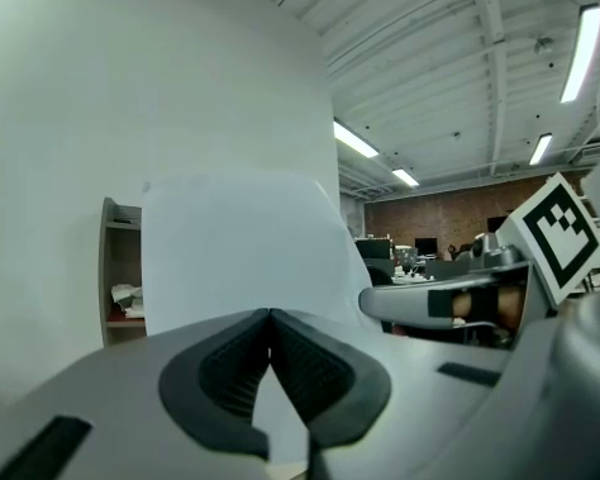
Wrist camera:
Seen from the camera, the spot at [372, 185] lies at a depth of 425 cm.
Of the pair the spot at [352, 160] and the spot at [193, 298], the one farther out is the spot at [352, 160].
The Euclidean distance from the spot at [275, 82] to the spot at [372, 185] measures 399 cm.
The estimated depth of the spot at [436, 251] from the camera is 426 cm.
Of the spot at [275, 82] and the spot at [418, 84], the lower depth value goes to the spot at [275, 82].
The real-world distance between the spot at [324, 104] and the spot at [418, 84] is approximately 153 cm.
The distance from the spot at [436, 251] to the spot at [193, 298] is 534 cm.
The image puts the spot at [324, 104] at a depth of 98 cm.
